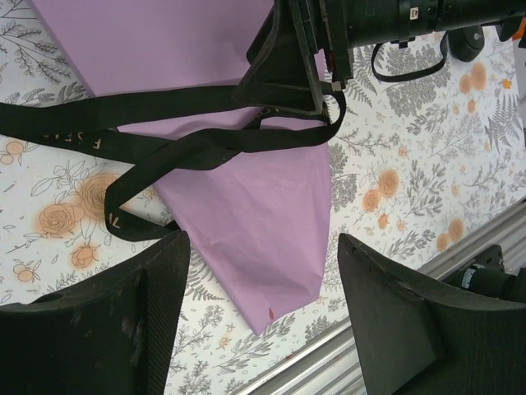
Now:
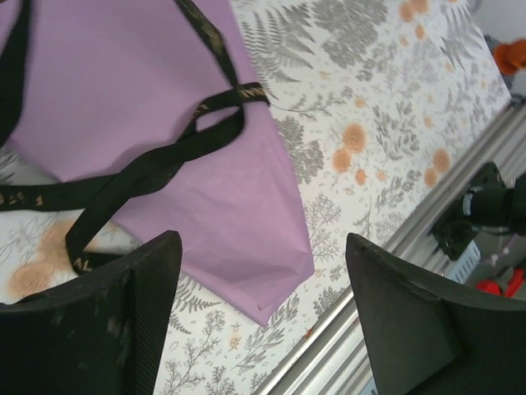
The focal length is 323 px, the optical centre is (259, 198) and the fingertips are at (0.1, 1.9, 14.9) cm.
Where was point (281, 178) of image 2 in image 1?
[320, 200]
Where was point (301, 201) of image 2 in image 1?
[328, 227]
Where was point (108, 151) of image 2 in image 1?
[175, 117]
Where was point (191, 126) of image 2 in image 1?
[257, 120]
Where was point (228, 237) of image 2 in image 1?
[258, 240]
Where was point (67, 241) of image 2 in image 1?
[107, 193]
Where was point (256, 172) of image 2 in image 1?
[300, 187]
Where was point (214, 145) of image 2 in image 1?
[271, 146]
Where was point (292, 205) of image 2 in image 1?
[321, 229]
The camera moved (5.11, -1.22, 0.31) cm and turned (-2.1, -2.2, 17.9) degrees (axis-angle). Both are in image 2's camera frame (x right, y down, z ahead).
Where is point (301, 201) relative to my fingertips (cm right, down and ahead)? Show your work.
Same point in image 1: (328, 227)
Lens distortion: small
With the camera's turn undone = (328, 227) rotated by (2.1, 2.2, -17.9) degrees = (345, 191)
Parallax in x = 345 - 301 = 44 px
Pixels from centre = 345 - 259 = 86 px
Depth = (focal length · move right - pixels from centre · move ahead) / parallax = (323 · 5.11 - 86 · 0.31) / 44 = (1650.53 - 26.66) / 44 = 1623.87 / 44 = 36.9 cm
Right of the camera = (x - centre x) · depth / focal length = (301 - 259) · 36.9 / 323 = 4.8 cm
Down from the camera = (y - centre y) · depth / focal length = (201 - 198) · 36.9 / 323 = 0.3 cm
Offset = (right, down, depth) - fingertips = (4.8, 0.3, 36.9) - (0.1, 1.9, 14.9) = (4.7, -1.6, 22.0) cm
Would closing now pinch that exact spot? no
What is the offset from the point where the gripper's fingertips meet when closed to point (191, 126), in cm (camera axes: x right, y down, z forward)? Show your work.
Same point in image 1: (257, 120)
Lens distortion: small
With the camera's turn undone = (257, 120) rotated by (2.1, 2.2, -17.9) degrees = (243, 110)
Parallax in x = 243 - 191 = 52 px
Pixels from centre = 243 - 259 = -16 px
Depth = (focal length · move right - pixels from centre · move ahead) / parallax = (323 · 5.11 - (-16) · 0.31) / 52 = (1650.53 - (-4.96)) / 52 = 1655.49 / 52 = 31.8 cm
Right of the camera = (x - centre x) · depth / focal length = (191 - 259) · 31.8 / 323 = -6.7 cm
Down from the camera = (y - centre y) · depth / focal length = (126 - 198) · 31.8 / 323 = -7.1 cm
Offset = (right, down, depth) - fingertips = (-6.7, -7.1, 31.8) - (0.1, 1.9, 14.9) = (-6.8, -9.0, 16.9) cm
Would closing now pinch that exact spot? no
